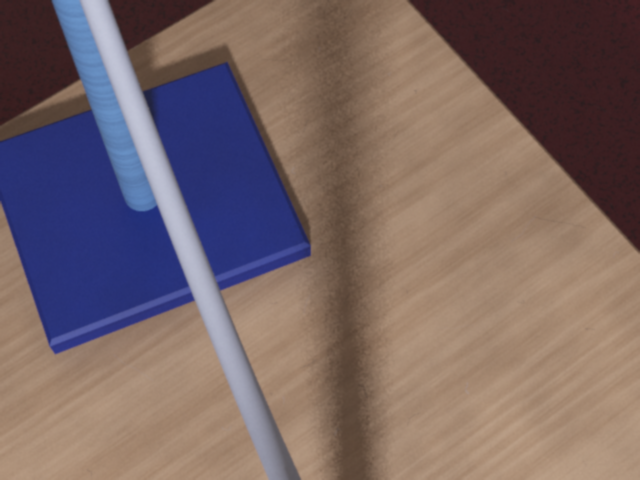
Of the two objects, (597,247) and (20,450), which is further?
(597,247)

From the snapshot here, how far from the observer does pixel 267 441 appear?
0.235m

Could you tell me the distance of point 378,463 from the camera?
0.449 meters

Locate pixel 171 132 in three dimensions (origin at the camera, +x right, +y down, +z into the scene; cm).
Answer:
(-6.7, -4.8, 49.3)

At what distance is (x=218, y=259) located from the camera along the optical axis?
46.9cm

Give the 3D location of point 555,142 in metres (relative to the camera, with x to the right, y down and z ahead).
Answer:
(0.274, -0.113, 1.273)

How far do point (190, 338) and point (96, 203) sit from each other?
2.85 inches

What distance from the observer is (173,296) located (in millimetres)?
463

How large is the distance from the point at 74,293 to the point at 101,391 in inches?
1.69

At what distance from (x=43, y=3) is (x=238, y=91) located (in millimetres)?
923

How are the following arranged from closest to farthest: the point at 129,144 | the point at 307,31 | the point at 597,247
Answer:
1. the point at 129,144
2. the point at 597,247
3. the point at 307,31

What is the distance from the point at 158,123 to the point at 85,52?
13.2 centimetres

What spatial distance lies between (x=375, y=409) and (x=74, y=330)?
130 mm

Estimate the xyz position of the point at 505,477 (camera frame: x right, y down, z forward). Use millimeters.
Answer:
(76, 97, 447)

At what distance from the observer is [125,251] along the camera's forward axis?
0.470 m

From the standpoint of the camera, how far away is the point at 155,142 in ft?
0.861

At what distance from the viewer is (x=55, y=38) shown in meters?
1.325

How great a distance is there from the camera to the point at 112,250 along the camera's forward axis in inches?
18.51

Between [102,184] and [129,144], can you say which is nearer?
[129,144]

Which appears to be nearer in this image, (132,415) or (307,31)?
(132,415)

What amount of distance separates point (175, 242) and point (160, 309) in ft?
0.697

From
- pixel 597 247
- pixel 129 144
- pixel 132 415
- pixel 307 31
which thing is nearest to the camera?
pixel 129 144

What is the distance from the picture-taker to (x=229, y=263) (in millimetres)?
468
